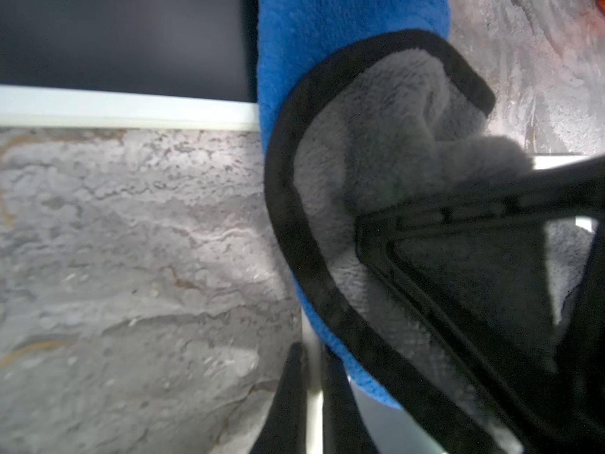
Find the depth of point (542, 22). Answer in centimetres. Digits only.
14.5
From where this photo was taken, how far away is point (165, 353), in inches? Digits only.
3.0
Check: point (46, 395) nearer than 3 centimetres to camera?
no
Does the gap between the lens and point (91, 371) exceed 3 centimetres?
yes
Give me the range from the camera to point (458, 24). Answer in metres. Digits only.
0.114
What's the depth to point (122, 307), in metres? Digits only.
0.071
